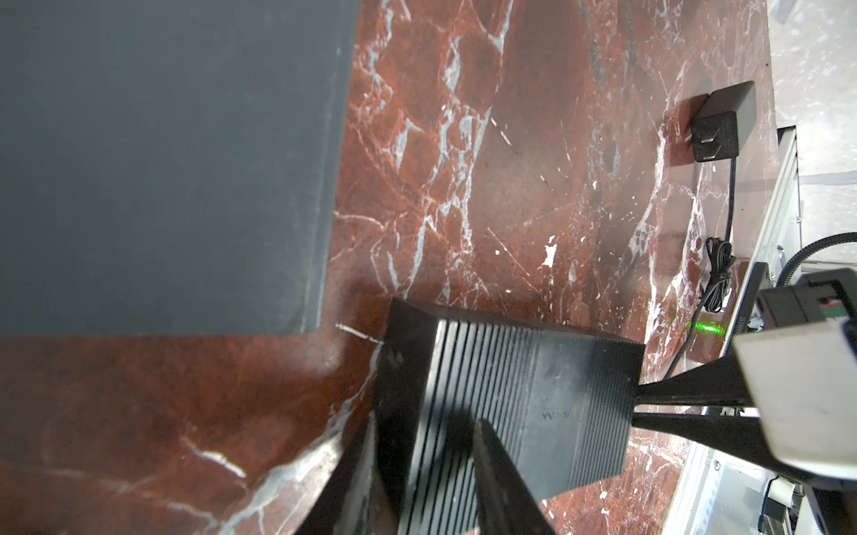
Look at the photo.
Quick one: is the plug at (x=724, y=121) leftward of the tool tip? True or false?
False.

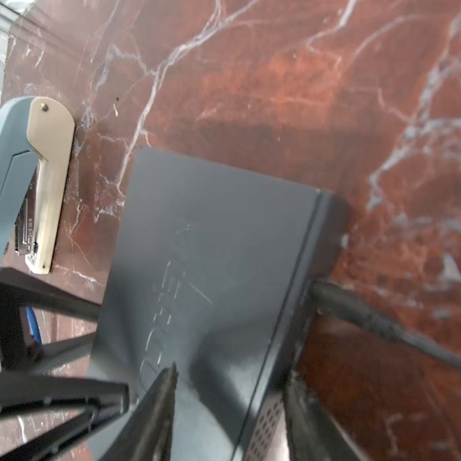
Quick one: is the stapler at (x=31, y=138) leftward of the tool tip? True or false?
True.

